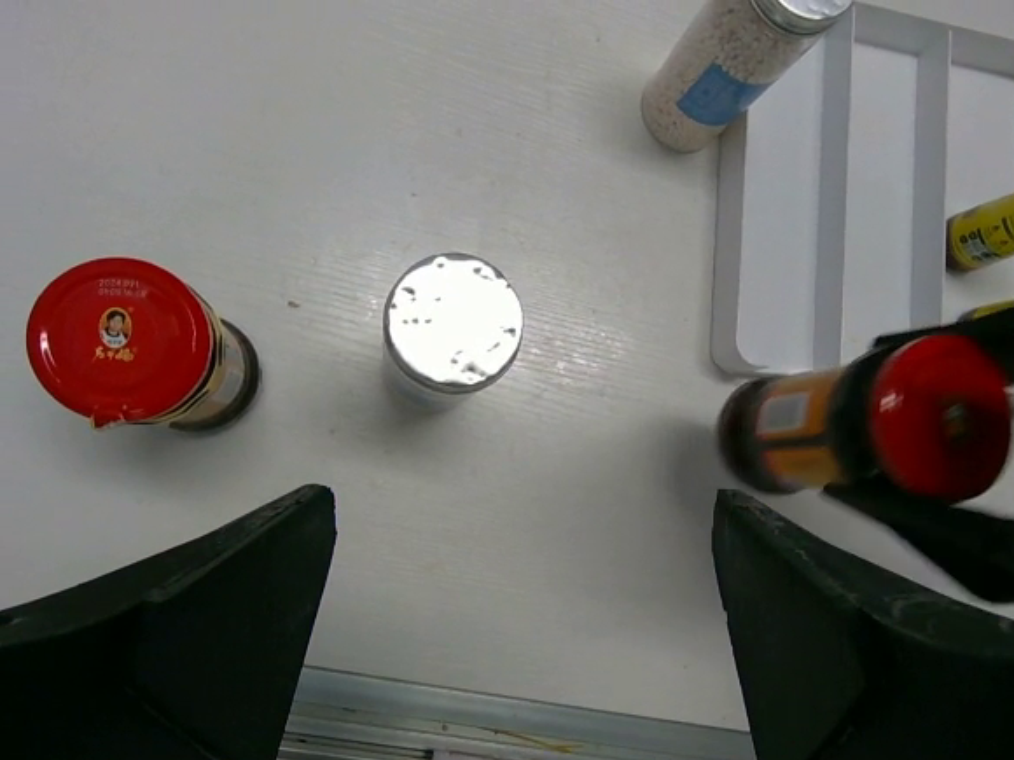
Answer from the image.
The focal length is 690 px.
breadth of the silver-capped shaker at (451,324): 2.3 inches
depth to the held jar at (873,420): 10.3 inches
